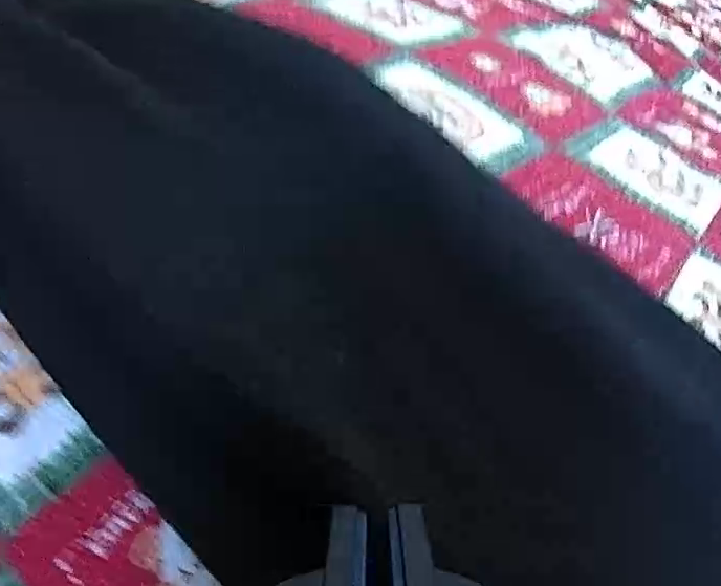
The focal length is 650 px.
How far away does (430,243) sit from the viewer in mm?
187

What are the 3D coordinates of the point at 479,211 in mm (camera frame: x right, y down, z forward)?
(36, -25, 195)

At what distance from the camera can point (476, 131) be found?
11.20 inches

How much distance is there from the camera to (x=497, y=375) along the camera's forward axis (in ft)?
0.527

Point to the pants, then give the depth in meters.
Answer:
[361,264], 0.182 meters

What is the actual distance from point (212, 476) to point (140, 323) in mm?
47

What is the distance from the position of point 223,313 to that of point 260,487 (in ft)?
0.159

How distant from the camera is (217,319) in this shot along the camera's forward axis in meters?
0.168

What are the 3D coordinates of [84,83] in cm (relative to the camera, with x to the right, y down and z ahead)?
(-10.3, -8.1, 21.8)

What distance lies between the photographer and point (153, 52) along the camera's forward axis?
243mm

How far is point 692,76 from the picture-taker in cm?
48.6

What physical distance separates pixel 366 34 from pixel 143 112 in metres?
0.172

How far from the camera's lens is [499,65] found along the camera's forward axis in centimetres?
35.4

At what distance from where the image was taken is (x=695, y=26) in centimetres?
63.0

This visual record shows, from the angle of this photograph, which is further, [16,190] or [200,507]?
[16,190]

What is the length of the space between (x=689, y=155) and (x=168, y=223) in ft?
1.018

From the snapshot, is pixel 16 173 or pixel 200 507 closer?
pixel 200 507

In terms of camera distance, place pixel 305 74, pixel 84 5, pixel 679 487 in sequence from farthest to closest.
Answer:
pixel 84 5
pixel 305 74
pixel 679 487
